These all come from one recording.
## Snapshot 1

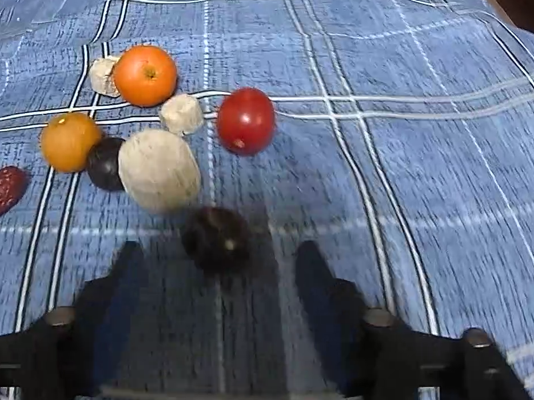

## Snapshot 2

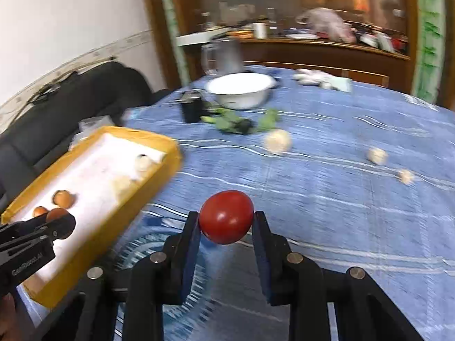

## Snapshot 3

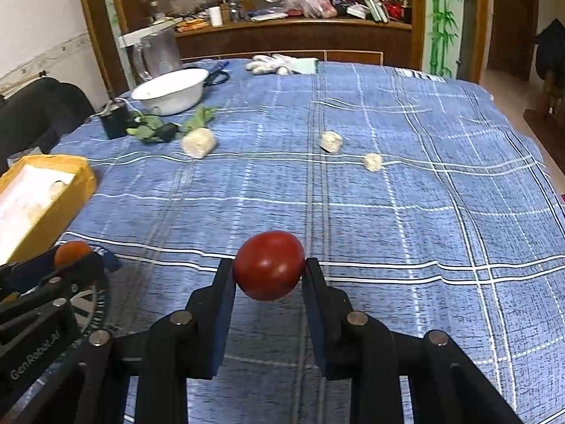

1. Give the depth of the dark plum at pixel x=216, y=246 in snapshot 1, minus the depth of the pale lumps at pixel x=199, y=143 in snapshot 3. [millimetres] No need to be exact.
-211
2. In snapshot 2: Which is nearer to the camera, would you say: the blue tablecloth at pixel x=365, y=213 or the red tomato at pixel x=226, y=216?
red tomato
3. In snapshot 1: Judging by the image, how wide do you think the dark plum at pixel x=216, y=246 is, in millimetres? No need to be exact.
26
